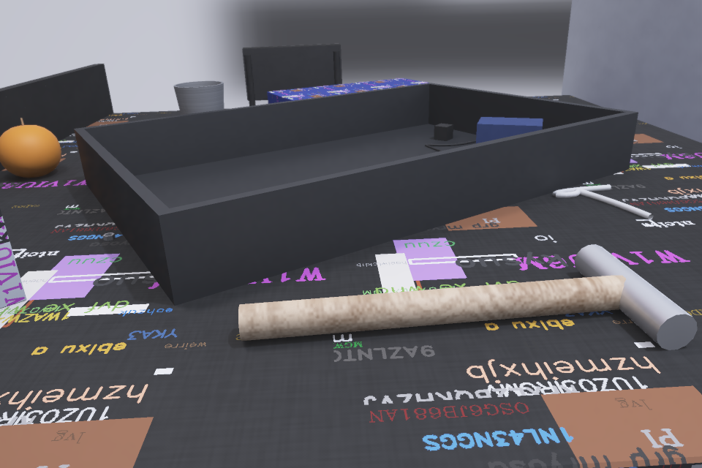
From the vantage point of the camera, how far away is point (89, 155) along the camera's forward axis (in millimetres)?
642

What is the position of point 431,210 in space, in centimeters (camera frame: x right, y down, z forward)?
(8.0, -2.4, 54.9)

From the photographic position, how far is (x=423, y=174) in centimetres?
52.8

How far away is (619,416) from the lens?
30.1 cm

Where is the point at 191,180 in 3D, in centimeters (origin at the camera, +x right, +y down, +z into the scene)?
(-21.2, -7.1, 73.3)

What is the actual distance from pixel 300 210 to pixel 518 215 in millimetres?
250

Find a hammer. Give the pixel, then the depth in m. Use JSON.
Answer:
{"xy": [482, 305], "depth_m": 0.379}

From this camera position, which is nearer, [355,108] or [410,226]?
[410,226]

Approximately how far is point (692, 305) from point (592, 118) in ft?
1.313

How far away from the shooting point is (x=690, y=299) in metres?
0.413

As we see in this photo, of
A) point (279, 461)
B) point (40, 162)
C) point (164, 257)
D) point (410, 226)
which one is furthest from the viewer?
point (40, 162)

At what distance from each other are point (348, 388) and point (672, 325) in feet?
0.682

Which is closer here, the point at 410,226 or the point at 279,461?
the point at 279,461

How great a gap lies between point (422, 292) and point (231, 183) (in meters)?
0.404

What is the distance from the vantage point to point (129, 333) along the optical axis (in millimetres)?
393

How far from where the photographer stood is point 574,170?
65.9 cm

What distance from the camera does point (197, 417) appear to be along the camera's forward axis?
1.018 ft

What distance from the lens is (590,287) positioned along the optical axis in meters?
0.387
